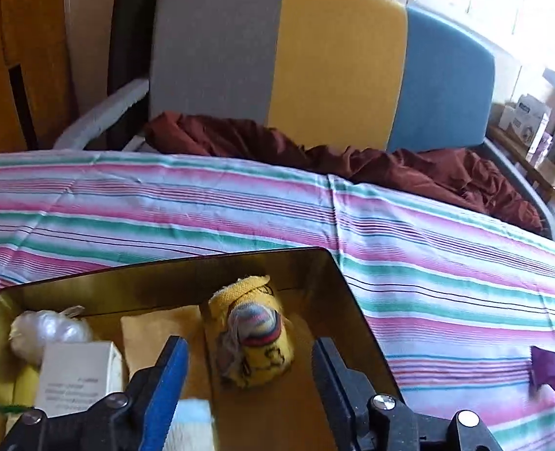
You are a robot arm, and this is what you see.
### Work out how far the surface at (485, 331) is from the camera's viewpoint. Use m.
0.256 m.

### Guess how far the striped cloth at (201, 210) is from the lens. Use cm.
32.6 cm.

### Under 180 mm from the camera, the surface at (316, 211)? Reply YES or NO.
NO.

